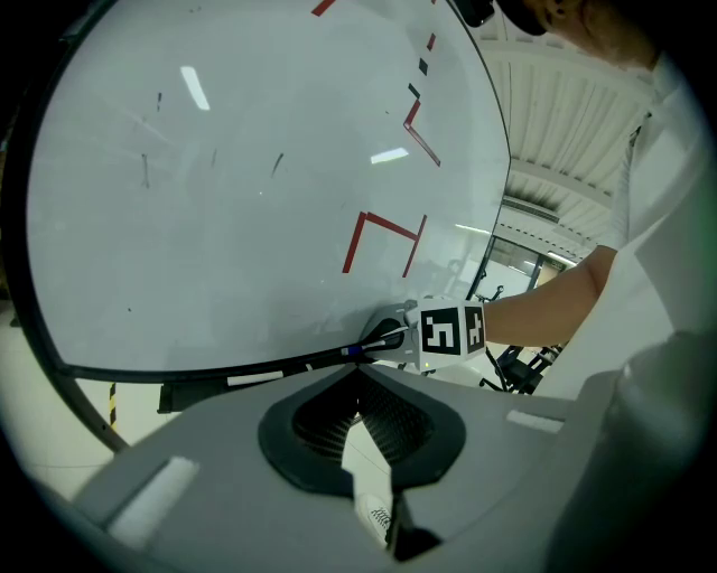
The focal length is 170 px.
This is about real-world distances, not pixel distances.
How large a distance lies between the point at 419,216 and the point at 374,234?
0.356 ft

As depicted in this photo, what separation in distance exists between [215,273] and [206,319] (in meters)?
0.050

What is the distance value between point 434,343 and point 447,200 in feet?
0.976

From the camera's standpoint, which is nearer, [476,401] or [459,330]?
[476,401]

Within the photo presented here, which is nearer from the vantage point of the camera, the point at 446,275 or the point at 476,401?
the point at 476,401

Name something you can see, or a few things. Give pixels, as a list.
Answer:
- white shoe (380, 518)

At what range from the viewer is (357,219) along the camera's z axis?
0.658 feet

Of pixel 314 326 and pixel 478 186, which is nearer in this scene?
pixel 314 326

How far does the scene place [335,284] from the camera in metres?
0.221

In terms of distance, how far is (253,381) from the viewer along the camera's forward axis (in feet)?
0.557

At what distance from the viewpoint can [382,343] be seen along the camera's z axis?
28.2 centimetres

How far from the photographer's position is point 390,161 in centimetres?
19.2

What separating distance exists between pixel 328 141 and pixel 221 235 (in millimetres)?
135

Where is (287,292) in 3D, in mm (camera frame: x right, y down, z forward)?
(-81, 10, 180)

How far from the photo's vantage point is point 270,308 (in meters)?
0.174

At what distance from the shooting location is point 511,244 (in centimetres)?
351.4

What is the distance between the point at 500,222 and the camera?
10.555 ft

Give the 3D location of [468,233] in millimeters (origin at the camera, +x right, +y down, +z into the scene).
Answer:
(341, -158, 464)
